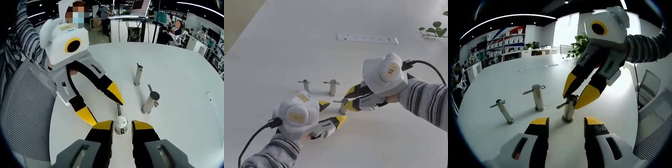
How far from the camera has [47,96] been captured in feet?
0.69

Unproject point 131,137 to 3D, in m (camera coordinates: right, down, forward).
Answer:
(0.037, 0.109, 0.141)

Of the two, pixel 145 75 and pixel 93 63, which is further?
pixel 145 75

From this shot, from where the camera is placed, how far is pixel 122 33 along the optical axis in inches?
67.42

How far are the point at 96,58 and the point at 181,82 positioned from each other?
0.36 m

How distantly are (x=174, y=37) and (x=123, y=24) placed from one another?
1.44 m

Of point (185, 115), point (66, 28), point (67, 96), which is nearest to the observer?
point (66, 28)

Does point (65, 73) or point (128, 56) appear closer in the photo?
point (65, 73)

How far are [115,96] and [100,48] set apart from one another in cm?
33.9

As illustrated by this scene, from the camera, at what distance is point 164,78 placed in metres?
0.24

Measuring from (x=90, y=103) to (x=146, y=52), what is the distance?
13.85 inches

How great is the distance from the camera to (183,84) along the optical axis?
0.717 ft

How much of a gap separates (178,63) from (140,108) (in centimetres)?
33.9

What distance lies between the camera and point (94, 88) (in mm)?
235

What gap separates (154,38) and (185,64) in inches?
71.92

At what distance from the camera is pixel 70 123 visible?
0.547ft

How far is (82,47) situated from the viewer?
12.1 centimetres

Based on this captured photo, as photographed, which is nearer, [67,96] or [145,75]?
[67,96]

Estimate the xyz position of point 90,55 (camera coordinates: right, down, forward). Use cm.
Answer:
(-4.5, -5.8, 15.8)

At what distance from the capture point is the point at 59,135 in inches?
5.60

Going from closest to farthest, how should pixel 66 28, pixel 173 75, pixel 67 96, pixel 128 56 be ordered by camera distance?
pixel 66 28
pixel 67 96
pixel 173 75
pixel 128 56

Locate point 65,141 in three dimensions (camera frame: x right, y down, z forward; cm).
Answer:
(-11.2, 13.0, 13.5)

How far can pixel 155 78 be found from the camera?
0.25 m
